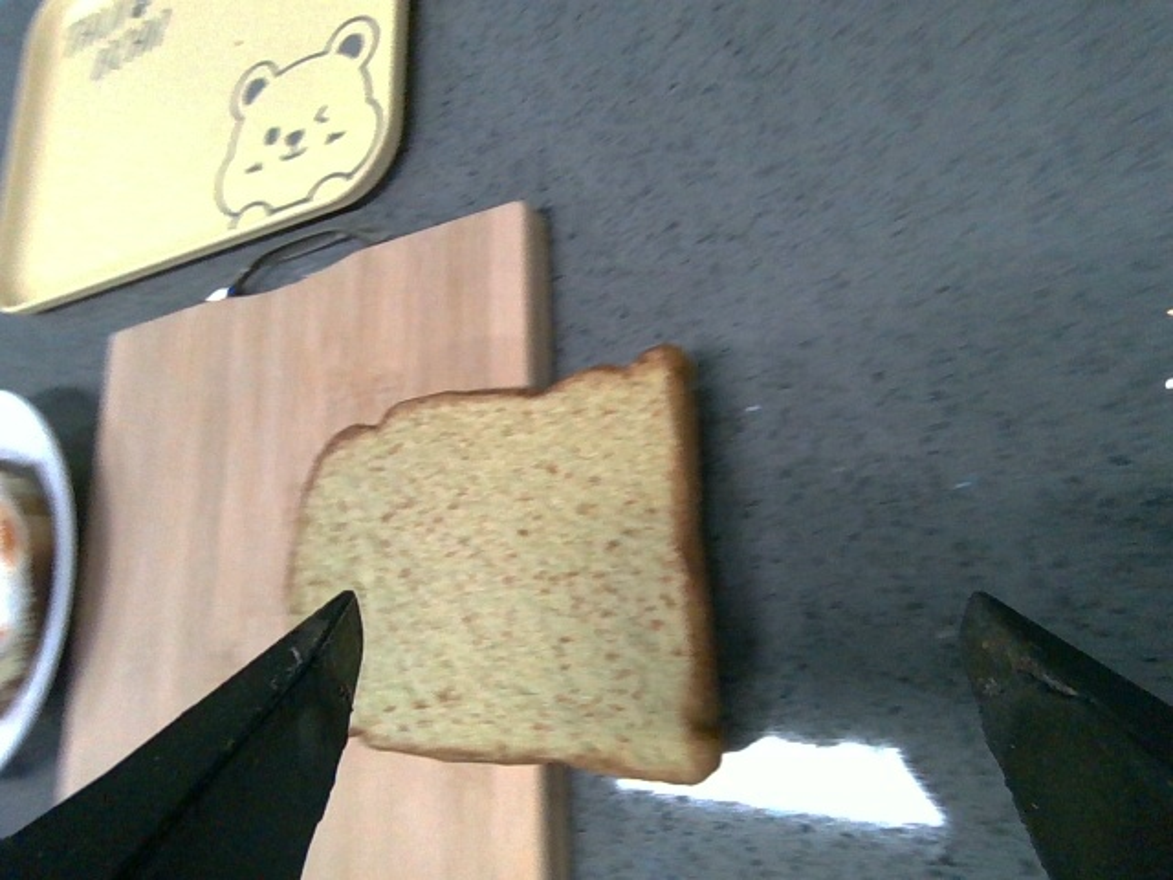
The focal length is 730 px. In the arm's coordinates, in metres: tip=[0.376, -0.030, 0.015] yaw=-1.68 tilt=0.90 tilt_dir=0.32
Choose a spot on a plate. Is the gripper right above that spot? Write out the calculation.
Plate: at (30, 448)
Spot straight below the gripper: (805, 634)
Offset right in the picture ≈ -0.347 m
Offset up in the picture ≈ 0.082 m
Picture right, in the arm's axes = (cos(yaw), sin(yaw)) = (cos(-1.68), sin(-1.68)) = (-0.109, -0.994)
Picture up, in the arm's axes = (-sin(yaw), cos(yaw)) = (0.994, -0.109)
Move = offset right × picture right + offset up × picture up = -0.347 × (-0.109, -0.994) + 0.082 × (0.994, -0.109) = (0.119, 0.336) m
Target = tip + move = (0.376, -0.030) + (0.119, 0.336) = (0.495, 0.306) m
Distance to move = √(0.119² + 0.336²) = 0.356 m
Lined up (within 0.02 m)? 0.356 ≥ 0.02, so no
